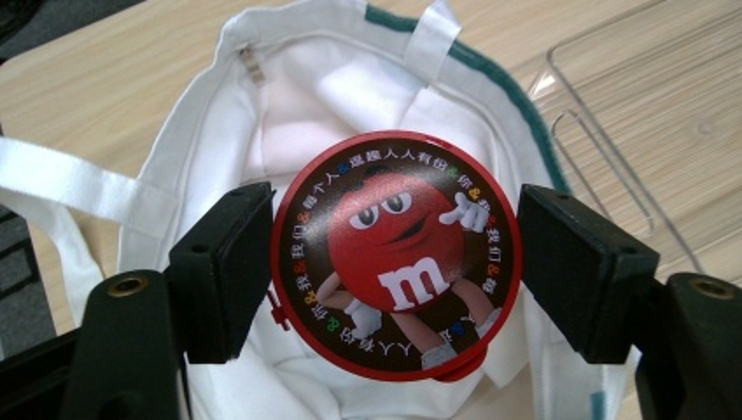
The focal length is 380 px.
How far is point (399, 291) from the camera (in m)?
0.088
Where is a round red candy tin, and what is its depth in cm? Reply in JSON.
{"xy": [394, 245], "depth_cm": 9.0}
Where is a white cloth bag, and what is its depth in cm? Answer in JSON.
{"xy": [331, 70], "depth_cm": 25.6}
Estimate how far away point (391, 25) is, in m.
0.222
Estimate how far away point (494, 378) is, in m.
0.215
